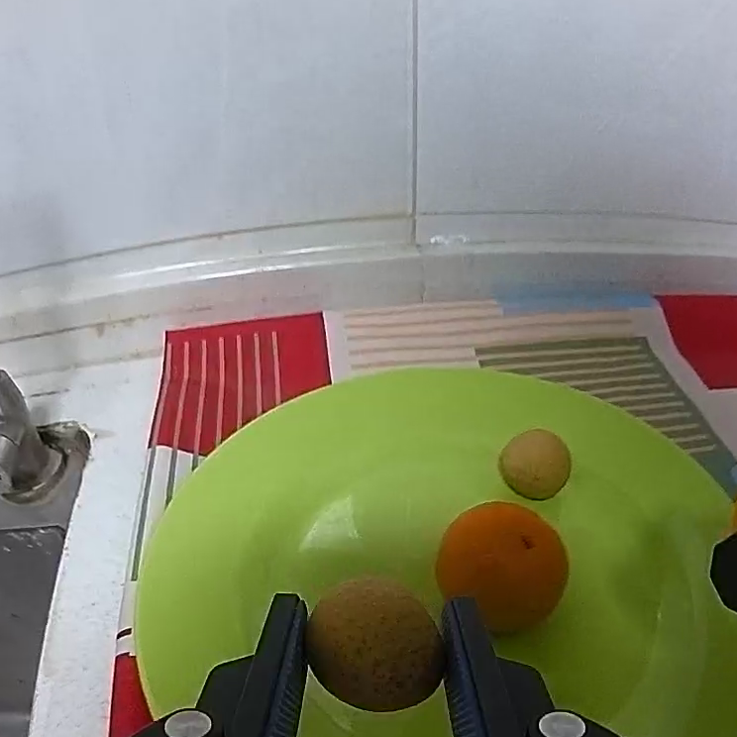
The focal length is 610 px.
1. Would you mind estimating how wide the small tan fruit @ (377, 654) is?
1.0 inches
2. In terms of depth, which comes first from the camera: the small tan fruit @ (377, 654) or the lime green plate @ (356, 475)?
The small tan fruit
